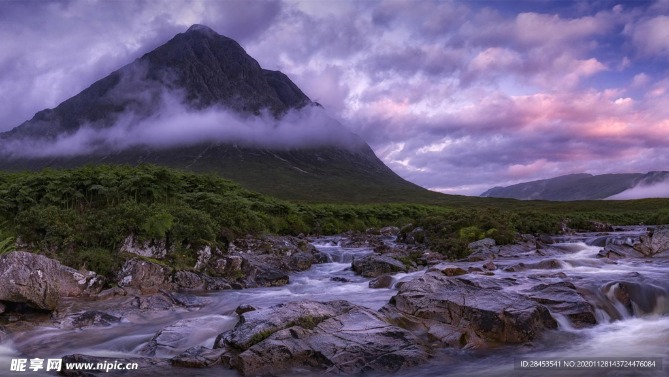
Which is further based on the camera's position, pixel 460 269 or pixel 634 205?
pixel 634 205

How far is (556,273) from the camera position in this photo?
53.1ft

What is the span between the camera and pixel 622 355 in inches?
355

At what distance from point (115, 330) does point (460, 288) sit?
975 centimetres

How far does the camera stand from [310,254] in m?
23.4

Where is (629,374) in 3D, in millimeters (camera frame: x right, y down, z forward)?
(5700, 3579, 7891)

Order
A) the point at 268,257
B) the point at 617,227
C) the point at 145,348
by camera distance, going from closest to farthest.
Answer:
the point at 145,348
the point at 268,257
the point at 617,227

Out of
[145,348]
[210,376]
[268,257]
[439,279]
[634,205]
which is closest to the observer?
[210,376]

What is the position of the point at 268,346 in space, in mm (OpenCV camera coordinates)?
(-1346, 3203, 8289)

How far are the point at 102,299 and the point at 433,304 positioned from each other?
36.0 feet

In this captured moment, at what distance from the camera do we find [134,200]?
64.6 feet

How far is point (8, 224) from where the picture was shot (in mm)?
18016

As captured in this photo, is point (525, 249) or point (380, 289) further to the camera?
point (525, 249)

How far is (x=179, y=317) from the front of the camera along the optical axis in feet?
41.6

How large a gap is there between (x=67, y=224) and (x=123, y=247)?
7.92 feet

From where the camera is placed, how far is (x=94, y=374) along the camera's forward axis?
7.79 metres

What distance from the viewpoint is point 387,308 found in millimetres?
11008

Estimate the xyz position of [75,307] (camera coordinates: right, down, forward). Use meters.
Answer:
(-8.14, 3.73, 12.83)

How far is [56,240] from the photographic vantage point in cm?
1633

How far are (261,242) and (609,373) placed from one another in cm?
1700

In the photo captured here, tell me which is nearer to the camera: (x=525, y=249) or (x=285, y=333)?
(x=285, y=333)

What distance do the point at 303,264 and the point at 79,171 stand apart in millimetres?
12382

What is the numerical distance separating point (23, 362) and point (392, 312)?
8.57 metres
